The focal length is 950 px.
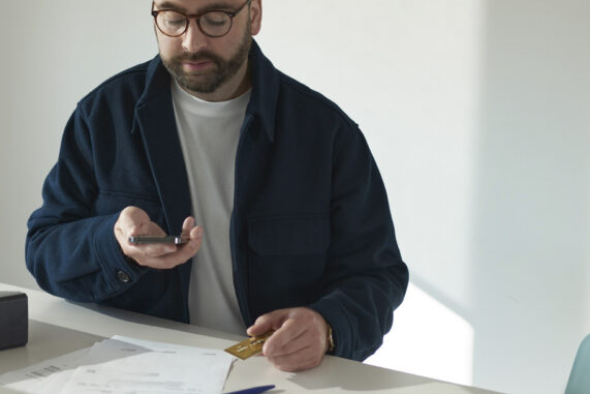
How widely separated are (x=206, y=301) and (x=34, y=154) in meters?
2.15

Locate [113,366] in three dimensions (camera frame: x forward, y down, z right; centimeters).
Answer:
(176, 31, -33)

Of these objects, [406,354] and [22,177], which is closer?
[406,354]

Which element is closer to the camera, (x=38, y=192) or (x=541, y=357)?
(x=541, y=357)

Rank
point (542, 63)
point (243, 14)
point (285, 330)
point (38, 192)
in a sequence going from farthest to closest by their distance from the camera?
point (38, 192), point (542, 63), point (243, 14), point (285, 330)

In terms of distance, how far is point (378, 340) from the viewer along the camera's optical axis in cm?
204

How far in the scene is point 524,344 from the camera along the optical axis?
126 inches

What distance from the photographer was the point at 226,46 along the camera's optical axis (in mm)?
2114

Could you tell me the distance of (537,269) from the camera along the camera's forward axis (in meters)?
3.13

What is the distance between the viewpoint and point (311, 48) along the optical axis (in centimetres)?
343

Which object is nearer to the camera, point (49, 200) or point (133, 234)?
point (133, 234)

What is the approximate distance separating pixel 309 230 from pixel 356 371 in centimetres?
46

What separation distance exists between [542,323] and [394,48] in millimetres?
1066

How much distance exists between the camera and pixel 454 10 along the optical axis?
124 inches

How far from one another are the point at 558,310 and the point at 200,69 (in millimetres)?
1612

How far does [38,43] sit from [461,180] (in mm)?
1921

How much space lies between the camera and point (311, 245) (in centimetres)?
215

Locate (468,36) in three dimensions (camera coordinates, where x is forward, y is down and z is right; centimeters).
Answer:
(314, -54, 58)

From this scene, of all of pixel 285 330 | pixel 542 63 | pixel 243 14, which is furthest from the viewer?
pixel 542 63

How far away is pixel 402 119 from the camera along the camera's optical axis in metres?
3.30

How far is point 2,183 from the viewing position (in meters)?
4.23

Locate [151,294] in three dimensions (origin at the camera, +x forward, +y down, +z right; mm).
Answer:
(2134, 215, -318)

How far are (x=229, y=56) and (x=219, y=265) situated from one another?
0.48 m
